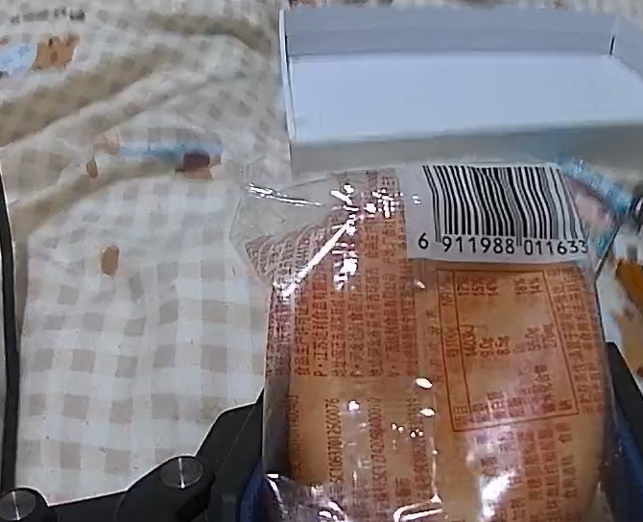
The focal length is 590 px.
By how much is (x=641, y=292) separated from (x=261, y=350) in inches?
4.74

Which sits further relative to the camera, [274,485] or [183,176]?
[183,176]

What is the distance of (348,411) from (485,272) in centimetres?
3.1

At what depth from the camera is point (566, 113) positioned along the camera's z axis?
338 mm

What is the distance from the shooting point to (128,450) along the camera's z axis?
0.14 metres

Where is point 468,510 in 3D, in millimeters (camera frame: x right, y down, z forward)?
(20, 37, 79)

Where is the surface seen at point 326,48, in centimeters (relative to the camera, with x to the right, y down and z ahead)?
(0.0, -14.7, 39.3)

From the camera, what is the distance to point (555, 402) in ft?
0.28

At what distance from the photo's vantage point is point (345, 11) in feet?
1.25

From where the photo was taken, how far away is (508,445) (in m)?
0.08

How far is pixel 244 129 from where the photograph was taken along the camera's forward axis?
0.943 feet

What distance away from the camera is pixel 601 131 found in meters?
0.24

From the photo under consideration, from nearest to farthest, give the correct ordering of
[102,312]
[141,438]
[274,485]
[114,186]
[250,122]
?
[274,485] → [141,438] → [102,312] → [114,186] → [250,122]

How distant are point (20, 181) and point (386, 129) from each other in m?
0.19

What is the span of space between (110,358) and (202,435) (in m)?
0.04

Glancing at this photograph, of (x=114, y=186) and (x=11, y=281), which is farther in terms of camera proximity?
(x=114, y=186)

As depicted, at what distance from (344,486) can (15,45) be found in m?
0.33

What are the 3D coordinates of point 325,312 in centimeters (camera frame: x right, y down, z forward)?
(0.1, 0.8, 9.2)

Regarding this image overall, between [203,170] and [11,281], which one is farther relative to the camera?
[203,170]

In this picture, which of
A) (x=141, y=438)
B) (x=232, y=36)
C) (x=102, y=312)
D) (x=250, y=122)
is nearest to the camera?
(x=141, y=438)

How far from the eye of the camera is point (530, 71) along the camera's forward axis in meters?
0.38

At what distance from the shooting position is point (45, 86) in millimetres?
283

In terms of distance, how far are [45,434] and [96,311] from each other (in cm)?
4.4
